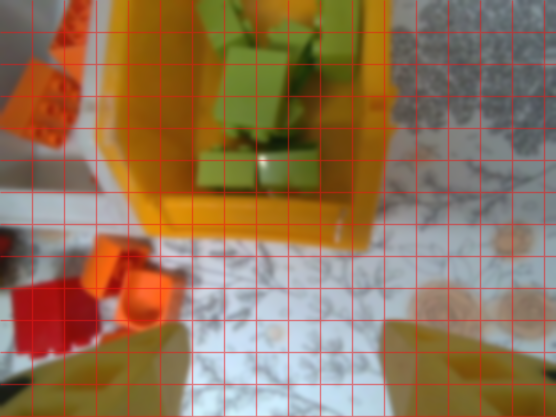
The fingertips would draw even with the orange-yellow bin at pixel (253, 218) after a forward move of 81 millimeters.
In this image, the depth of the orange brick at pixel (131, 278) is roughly 201 millimeters.
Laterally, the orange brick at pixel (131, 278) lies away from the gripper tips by 89 millimeters left.
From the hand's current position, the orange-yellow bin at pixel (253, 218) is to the left.
